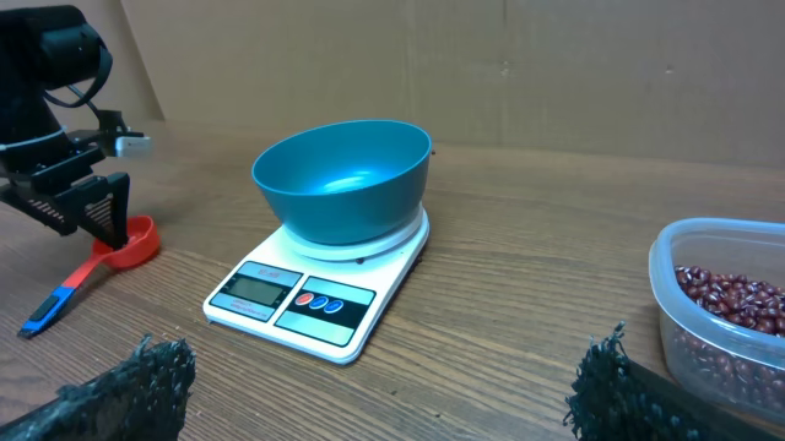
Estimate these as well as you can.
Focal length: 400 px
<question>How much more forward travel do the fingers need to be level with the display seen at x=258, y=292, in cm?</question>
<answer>21.7 centimeters</answer>
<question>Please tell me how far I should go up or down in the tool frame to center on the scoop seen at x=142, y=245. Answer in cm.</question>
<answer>down: 13.4 centimeters</answer>
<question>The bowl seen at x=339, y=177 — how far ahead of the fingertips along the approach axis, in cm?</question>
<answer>35.9 centimeters</answer>
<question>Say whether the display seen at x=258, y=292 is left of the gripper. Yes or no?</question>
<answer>yes</answer>
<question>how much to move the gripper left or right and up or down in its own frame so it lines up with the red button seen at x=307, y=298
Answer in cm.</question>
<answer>left: 7.0 centimeters, down: 12.7 centimeters</answer>
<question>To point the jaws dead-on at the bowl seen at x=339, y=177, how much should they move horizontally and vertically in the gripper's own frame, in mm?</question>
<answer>left: 59 millimeters, down: 74 millimeters</answer>
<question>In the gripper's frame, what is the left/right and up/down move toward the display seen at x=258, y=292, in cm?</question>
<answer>left: 11.6 centimeters, down: 13.2 centimeters</answer>
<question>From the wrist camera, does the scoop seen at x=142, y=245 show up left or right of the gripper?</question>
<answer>left</answer>
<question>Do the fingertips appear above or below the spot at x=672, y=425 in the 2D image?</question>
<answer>above</answer>
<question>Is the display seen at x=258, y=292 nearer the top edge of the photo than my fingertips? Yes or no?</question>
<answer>yes</answer>
